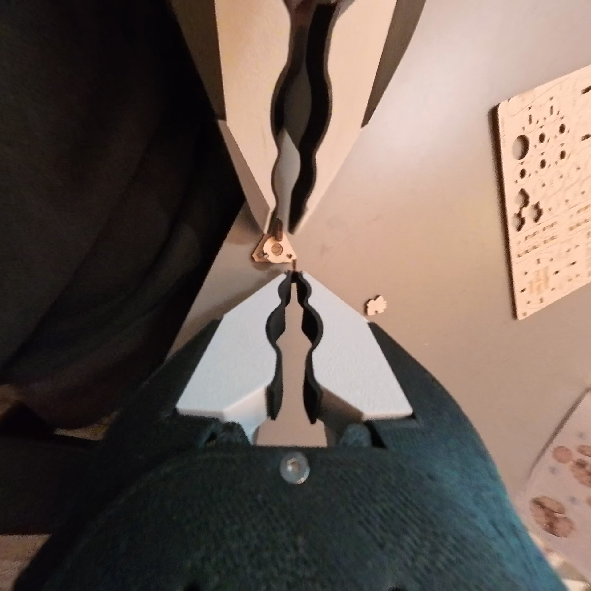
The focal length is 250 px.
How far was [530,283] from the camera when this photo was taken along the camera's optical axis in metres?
0.231

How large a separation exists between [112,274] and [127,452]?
0.389 ft

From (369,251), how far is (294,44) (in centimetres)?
12.4

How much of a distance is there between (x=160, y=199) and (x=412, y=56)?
184 mm

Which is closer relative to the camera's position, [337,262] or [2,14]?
[2,14]

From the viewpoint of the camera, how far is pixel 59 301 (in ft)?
0.434

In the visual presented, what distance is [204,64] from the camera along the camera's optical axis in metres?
0.083

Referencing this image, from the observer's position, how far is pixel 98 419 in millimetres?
255

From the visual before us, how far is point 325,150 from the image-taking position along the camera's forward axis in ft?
0.383

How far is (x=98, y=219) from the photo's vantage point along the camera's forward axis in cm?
11.1

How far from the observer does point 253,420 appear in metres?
0.071

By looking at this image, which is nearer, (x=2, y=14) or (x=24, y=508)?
(x=2, y=14)

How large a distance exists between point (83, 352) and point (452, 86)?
30.4 centimetres

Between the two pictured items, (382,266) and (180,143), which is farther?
(382,266)

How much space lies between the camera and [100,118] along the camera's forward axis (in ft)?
0.333

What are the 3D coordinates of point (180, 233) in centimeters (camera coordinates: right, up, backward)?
(-7.0, 3.8, -15.2)

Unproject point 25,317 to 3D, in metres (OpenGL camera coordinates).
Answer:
(-0.115, -0.010, -0.106)

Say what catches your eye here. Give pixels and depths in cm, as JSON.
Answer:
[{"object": "printed paper sheet", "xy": [563, 479], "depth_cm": 28.9}, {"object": "laser-cut plywood sheet", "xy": [550, 204], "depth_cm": 21.4}, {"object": "pin", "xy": [291, 258], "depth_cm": 16.8}, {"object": "assembly", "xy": [274, 252], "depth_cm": 16.7}]
